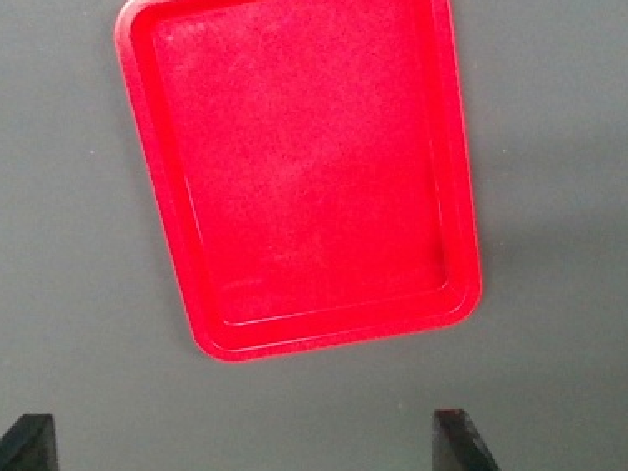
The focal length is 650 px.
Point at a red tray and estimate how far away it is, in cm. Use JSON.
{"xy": [294, 87], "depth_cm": 54.6}
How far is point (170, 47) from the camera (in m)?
0.54
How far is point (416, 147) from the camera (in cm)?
56.1
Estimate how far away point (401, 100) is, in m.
0.55
